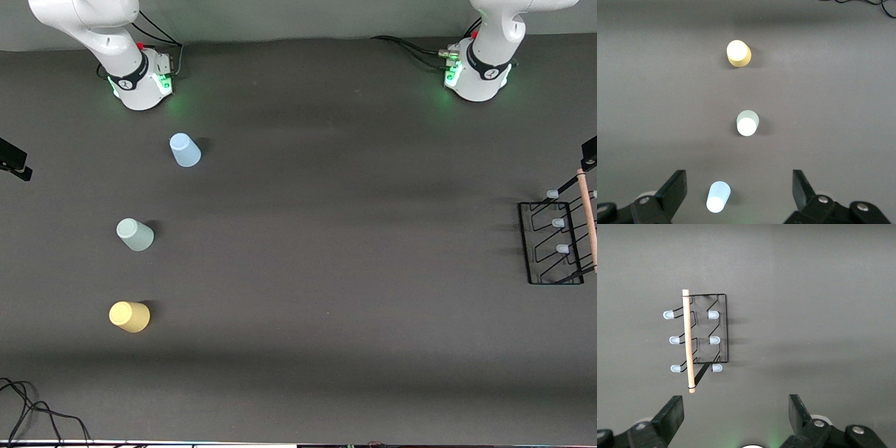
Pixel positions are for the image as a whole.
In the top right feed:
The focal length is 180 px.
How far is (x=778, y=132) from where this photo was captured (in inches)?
24.43

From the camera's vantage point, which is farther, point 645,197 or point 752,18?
point 752,18

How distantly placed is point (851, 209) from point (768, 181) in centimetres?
58.7

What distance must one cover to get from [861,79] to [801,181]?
0.59 m

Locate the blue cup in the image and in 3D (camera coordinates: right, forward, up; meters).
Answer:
[719,196], at (-0.093, 0.585, -0.274)

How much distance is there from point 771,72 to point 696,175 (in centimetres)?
44.9

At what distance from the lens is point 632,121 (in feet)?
2.08

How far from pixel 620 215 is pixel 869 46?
70.4cm

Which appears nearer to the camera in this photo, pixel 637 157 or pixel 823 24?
pixel 823 24

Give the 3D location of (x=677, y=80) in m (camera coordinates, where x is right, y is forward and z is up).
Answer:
(-0.237, 0.605, 0.108)

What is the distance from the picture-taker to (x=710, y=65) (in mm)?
593

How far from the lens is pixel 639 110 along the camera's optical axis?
0.63 metres

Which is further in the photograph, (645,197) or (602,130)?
(602,130)

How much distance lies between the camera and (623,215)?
0.10 m

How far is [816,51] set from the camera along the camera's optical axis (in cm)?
57.4

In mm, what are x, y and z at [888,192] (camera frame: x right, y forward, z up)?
(502, 640, -284)

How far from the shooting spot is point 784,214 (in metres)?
0.67

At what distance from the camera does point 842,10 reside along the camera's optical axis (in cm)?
55.2
